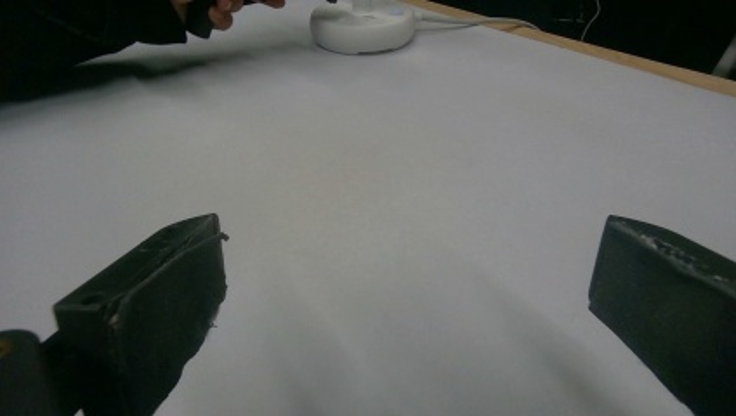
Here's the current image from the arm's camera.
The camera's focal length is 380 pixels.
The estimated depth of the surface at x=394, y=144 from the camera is 268 mm.
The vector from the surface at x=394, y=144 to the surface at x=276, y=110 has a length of 109 mm.
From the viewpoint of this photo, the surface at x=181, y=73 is 367 mm away.
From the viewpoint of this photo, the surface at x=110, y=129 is 291 mm away.
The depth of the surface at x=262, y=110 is 310 mm.
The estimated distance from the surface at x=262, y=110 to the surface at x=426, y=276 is 206 mm.
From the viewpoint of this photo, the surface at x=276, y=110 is 309 mm away.
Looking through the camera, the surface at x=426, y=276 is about 182 mm away.
